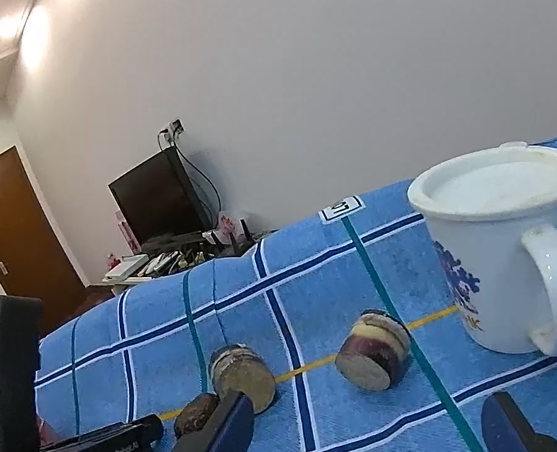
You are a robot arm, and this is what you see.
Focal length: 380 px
Question: What distance separates the spot at 271,305 from the camera?
A) 11.4 inches
B) 5.8 inches
Answer: A

Question: Kindly provide the distance between the spot at 449,445 and the spot at 271,305.
A) 4.3 inches
B) 6.8 inches
Answer: B

Question: I need the actual distance from the spot at 439,193 to the spot at 375,185, not the on-screen one.
A) 44.2 inches
B) 82.6 inches
C) 12.7 inches
D) 23.7 inches
Answer: A

Question: I'm checking: the spot at 439,193 further than 4 inches from the camera?
A) Yes
B) No
Answer: A

Question: What's the distance from my viewpoint to the spot at 106,418?
A) 16.6 inches
B) 11.2 inches
C) 36.3 inches
D) 24.5 inches
Answer: B

Question: Tell me the distance between the camera and the spot at 190,240.
A) 107.3 inches
B) 72.1 inches
C) 48.4 inches
D) 32.5 inches
Answer: B

